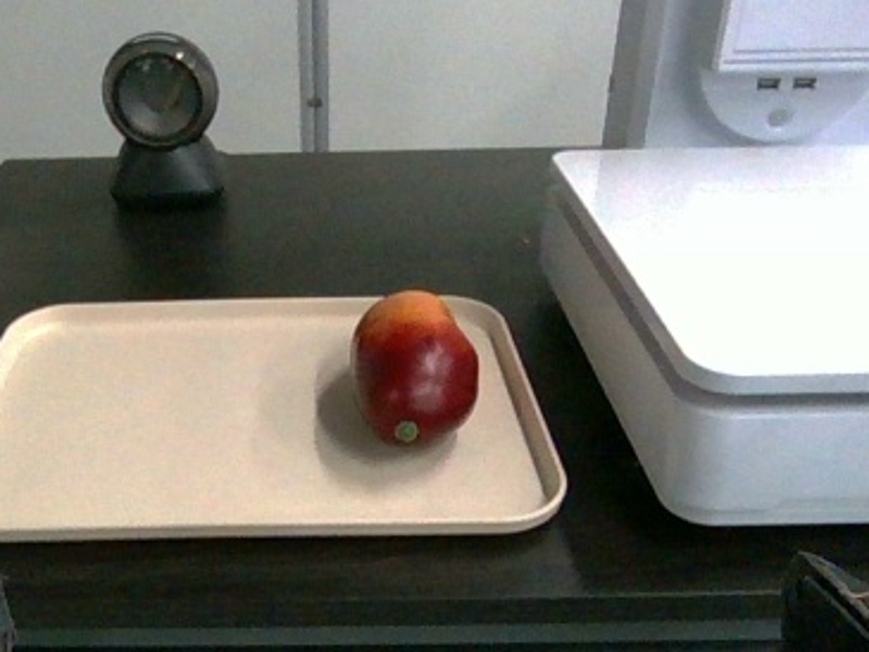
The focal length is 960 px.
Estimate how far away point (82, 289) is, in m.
0.657
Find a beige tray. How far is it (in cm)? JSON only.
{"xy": [165, 417], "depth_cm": 51.4}
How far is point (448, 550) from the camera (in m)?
0.419
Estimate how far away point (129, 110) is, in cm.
75.2
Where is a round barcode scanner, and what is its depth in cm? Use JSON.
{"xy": [158, 77], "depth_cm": 74.4}
